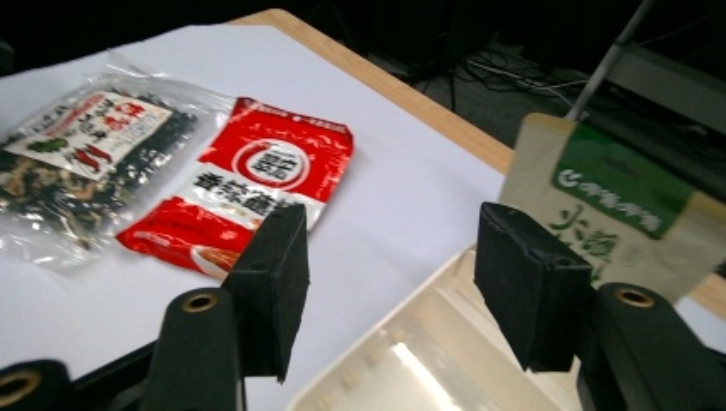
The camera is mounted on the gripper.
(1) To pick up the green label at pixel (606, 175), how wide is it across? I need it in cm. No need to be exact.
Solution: 4
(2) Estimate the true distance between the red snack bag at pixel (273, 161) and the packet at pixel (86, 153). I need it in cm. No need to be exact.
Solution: 18
